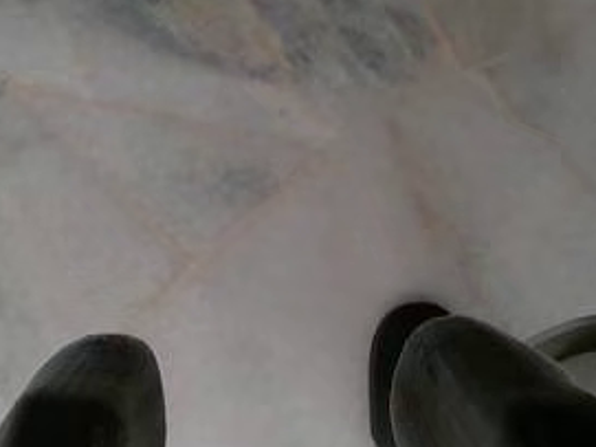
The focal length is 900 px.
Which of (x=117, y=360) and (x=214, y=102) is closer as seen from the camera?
(x=117, y=360)

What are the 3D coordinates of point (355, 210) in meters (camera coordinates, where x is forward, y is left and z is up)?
(0.679, -0.041, 0.010)

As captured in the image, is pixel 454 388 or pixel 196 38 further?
pixel 196 38

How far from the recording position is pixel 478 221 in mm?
679

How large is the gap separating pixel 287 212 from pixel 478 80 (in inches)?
6.87

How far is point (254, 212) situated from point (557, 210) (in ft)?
0.738

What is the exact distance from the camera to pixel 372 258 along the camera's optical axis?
674 millimetres

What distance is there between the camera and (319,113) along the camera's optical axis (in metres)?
0.690

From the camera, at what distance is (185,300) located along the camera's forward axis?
26.34 inches

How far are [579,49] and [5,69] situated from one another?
0.441 meters

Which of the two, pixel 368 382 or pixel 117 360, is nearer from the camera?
pixel 117 360

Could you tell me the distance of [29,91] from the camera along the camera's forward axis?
0.694 metres

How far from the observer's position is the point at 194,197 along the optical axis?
0.680 metres

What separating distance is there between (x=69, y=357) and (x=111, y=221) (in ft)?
1.979

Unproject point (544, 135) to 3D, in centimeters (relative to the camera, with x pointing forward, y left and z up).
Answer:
(69.0, -18.1, 6.5)

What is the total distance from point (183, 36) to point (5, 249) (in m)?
0.216

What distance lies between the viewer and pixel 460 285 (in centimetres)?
67.2

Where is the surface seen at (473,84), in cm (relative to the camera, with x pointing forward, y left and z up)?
(69.4, -13.0, 10.3)

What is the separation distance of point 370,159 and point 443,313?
127mm

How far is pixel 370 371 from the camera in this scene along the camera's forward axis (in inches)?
26.03

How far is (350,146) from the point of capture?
2.251 feet
